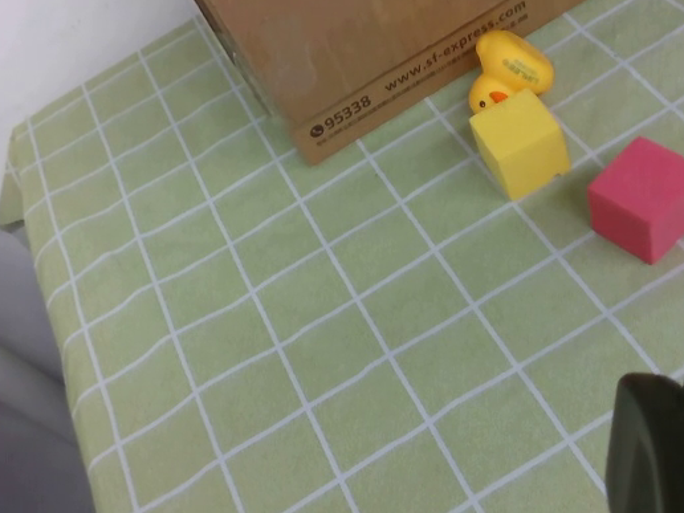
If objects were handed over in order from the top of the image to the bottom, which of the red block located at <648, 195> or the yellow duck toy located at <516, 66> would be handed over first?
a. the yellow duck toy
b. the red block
a

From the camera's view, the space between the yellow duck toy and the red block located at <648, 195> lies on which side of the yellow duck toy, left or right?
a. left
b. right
b

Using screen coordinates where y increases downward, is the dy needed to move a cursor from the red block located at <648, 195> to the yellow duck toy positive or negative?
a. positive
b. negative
b

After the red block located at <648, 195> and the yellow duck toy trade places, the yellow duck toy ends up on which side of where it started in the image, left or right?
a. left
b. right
b

